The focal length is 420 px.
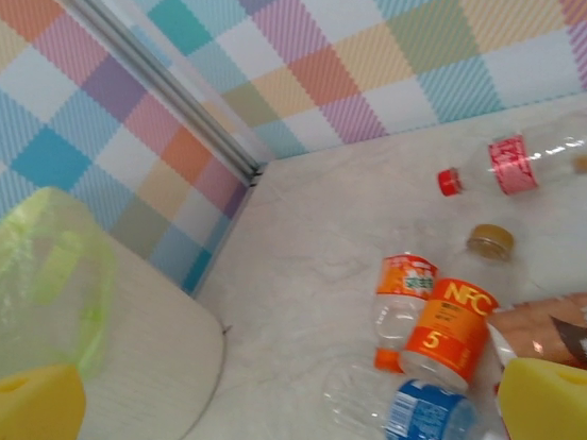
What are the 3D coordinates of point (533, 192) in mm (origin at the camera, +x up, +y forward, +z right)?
(28, 442, 252)

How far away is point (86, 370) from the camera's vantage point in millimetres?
412

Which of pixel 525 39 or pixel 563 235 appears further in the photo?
pixel 525 39

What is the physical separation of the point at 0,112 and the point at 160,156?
0.843 ft

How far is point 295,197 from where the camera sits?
0.715 meters

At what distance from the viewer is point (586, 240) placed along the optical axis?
380mm

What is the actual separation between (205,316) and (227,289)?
3.27 inches

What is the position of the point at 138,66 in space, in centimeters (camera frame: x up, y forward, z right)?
(27.5, 74.1, -27.7)

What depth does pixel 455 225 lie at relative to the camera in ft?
1.561

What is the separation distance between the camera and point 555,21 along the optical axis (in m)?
0.449

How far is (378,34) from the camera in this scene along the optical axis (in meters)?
0.543

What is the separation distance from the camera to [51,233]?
40.8 centimetres

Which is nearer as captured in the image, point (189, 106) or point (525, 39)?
point (525, 39)

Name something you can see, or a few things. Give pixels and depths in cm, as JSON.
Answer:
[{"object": "bin", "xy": [76, 331], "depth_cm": 40.5}]

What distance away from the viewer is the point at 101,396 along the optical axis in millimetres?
442

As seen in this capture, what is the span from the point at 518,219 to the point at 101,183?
0.619 metres

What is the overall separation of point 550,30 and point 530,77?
0.061 metres

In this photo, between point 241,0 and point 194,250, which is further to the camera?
point 194,250
